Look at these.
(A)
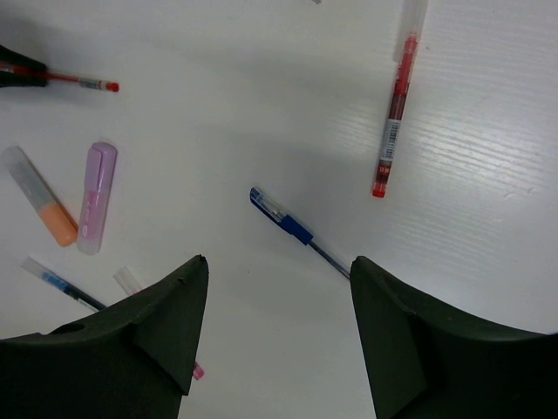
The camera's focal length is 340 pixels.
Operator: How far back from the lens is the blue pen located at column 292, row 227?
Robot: 28.7 centimetres
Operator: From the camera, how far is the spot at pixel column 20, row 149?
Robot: 36.0 centimetres
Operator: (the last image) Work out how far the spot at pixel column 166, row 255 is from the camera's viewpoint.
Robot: 33.8 centimetres
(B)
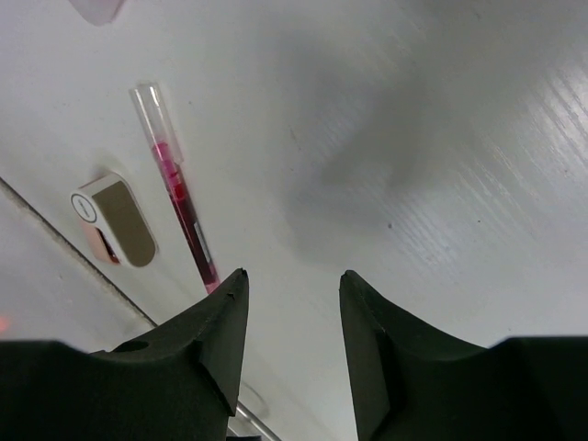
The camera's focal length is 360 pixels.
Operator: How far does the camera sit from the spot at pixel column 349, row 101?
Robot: 15.3 centimetres
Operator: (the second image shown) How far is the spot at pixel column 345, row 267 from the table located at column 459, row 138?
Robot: 9.1 centimetres
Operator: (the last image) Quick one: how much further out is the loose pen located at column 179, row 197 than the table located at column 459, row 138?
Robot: 7.2 centimetres
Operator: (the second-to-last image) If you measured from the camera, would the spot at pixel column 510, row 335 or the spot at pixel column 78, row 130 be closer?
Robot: the spot at pixel column 510, row 335
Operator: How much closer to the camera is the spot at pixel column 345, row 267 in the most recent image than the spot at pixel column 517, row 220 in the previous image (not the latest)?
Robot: 4.2 centimetres
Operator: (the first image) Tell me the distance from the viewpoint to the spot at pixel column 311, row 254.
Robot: 29.4 centimetres
